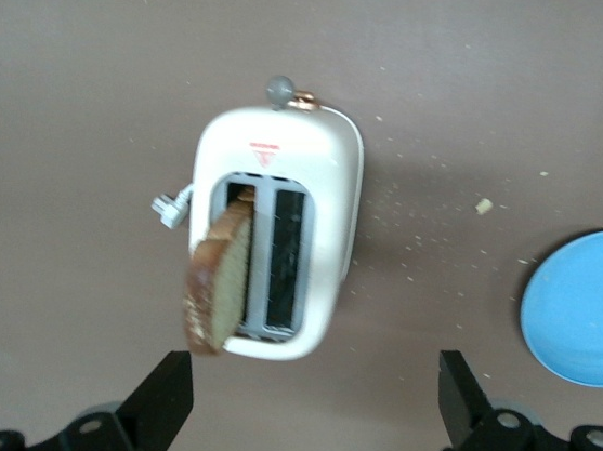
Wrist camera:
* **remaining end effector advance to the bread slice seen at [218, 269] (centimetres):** 13
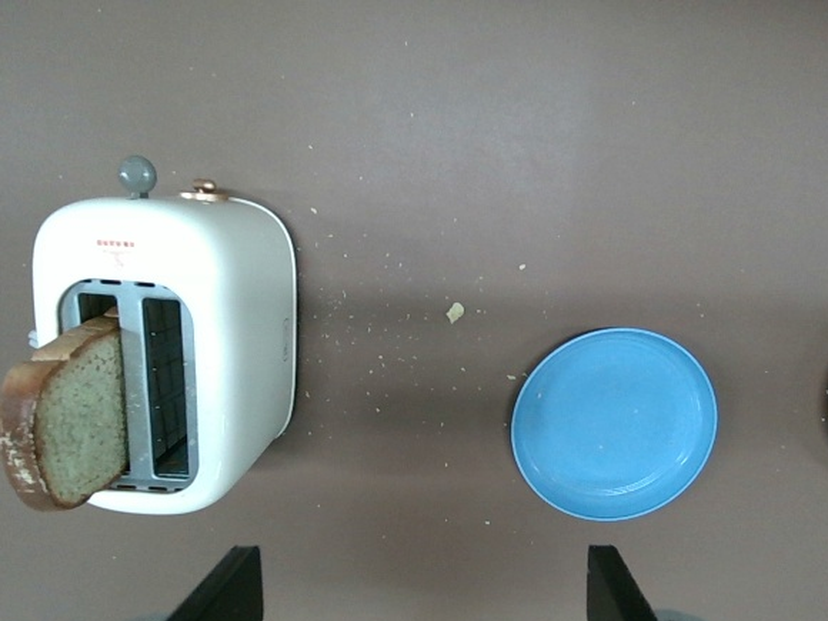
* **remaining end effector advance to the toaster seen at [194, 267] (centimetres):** 19
